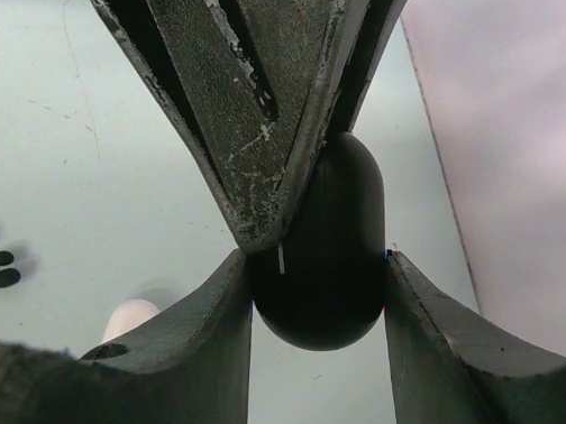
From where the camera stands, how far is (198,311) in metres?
0.097

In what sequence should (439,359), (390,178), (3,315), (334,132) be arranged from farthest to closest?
1. (390,178)
2. (3,315)
3. (334,132)
4. (439,359)

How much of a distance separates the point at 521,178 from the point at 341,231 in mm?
454

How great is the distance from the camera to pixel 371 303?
136 mm

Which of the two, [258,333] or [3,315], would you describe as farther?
[258,333]

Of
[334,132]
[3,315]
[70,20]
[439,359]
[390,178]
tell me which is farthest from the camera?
[390,178]

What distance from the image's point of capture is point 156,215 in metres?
0.430

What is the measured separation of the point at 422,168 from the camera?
582 mm

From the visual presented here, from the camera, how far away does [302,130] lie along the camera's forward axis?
0.361 ft

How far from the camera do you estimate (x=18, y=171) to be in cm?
39.1

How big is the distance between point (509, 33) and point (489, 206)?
0.638 feet

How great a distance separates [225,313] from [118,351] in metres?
0.027

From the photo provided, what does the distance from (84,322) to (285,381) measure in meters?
0.182

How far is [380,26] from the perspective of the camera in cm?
12.7

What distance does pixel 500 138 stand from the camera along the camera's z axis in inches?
20.68

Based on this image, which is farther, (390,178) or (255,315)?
(390,178)

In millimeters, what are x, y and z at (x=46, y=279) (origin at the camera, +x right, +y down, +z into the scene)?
(-179, 52, 384)

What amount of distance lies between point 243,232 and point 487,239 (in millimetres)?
502

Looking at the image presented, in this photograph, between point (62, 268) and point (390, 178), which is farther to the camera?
point (390, 178)

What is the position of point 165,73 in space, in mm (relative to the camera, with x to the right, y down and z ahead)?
(-27, -32, 114)

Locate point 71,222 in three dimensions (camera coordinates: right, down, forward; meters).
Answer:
(-0.168, 0.008, 0.399)

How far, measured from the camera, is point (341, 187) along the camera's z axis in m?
0.128

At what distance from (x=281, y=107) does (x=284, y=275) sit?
46mm
